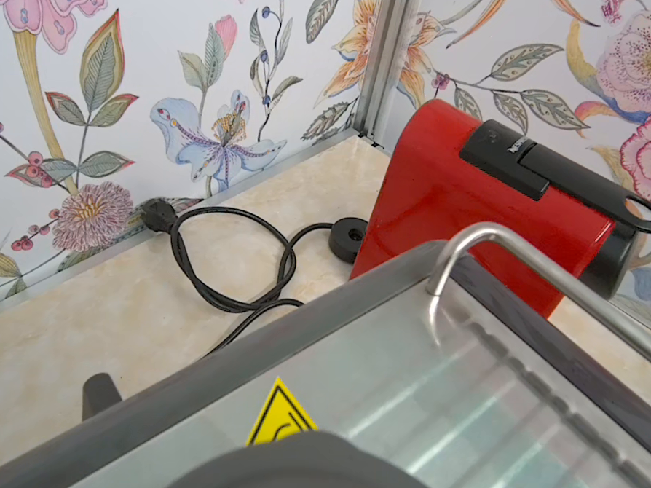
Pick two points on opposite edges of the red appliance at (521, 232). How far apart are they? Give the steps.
True size ≈ 20.3 cm
Edges: (383, 183), (625, 270)
Size in the image = √((625 - 383)² + (270 - 183)²) = 257 px
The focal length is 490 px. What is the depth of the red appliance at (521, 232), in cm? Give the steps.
Depth = focal length · true size / size in the image = 490 · 20.3 / 257 = 38.7 cm
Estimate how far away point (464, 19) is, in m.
0.656
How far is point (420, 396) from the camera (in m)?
0.144
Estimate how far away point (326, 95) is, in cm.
71.8
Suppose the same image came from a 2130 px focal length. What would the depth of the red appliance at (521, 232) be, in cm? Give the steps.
Depth = focal length · true size / size in the image = 2130 · 20.3 / 257 = 168.2 cm
